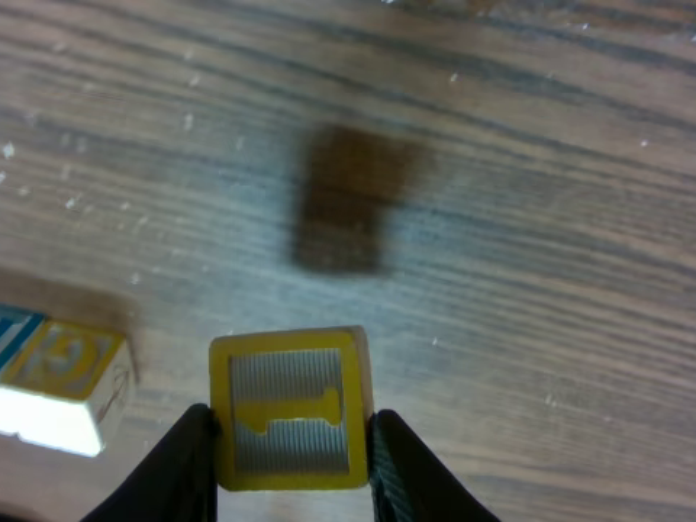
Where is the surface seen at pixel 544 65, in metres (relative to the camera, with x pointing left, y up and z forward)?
(-0.037, 0.037, 0.093)

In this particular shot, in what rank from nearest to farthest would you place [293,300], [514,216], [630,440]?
[514,216] < [293,300] < [630,440]

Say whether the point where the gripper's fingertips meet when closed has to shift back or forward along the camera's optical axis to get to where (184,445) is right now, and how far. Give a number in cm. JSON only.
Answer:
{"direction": "back", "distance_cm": 2.1}

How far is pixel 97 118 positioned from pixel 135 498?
88 millimetres

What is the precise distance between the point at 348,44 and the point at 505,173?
0.144 feet

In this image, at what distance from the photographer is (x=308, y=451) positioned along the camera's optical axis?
0.292ft

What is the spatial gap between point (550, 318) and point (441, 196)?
0.159 feet

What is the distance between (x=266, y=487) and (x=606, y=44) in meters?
0.104

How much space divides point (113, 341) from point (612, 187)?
151 mm

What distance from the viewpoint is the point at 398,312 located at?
0.448 ft

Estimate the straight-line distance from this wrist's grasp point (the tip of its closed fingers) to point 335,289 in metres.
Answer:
0.047

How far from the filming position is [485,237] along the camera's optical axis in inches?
4.64

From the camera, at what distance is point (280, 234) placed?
123 mm

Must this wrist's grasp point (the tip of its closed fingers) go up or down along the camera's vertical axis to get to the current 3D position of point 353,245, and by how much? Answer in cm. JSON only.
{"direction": "up", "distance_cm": 3.8}

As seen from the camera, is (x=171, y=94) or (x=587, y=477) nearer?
(x=171, y=94)

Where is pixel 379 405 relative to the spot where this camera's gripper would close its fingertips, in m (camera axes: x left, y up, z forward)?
(-0.019, -0.015, 0.070)

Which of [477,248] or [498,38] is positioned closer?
[498,38]

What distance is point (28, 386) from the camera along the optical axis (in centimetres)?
13.7

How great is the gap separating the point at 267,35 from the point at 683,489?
0.649 feet

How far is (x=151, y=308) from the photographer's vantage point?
0.147 meters

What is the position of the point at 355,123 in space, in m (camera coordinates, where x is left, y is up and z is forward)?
(-0.002, 0.030, 0.103)

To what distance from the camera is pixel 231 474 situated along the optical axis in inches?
3.50

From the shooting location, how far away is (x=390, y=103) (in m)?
0.100

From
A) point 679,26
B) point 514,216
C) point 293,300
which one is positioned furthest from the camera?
point 293,300

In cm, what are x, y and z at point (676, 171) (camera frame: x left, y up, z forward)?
(-6.8, 1.9, 10.3)

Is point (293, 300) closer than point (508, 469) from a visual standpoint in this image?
Yes

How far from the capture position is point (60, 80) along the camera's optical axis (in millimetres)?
103
